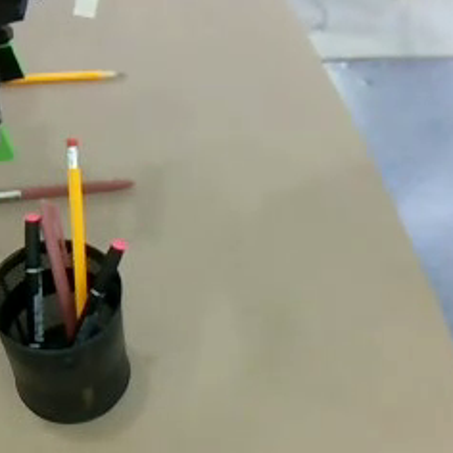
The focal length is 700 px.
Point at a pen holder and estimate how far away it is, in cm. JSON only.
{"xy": [70, 384], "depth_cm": 42.9}
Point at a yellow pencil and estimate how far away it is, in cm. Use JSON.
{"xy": [79, 250], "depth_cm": 42.6}
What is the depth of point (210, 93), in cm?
66.4
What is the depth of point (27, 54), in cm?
71.3
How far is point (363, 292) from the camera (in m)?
0.524
